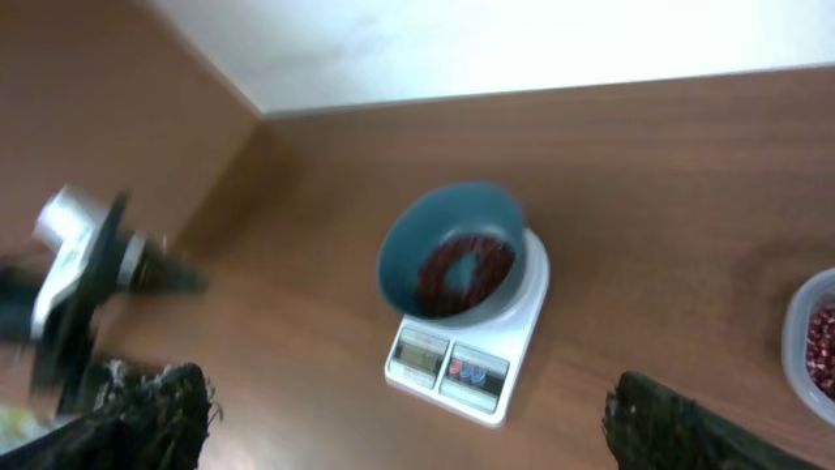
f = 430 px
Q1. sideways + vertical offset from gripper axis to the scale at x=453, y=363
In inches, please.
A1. right: 1.6, down: 9.6

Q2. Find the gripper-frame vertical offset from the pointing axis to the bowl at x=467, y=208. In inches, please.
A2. down: 4.2

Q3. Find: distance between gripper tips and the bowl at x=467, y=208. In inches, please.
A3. 16.1

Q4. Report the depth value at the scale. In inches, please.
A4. 18.0

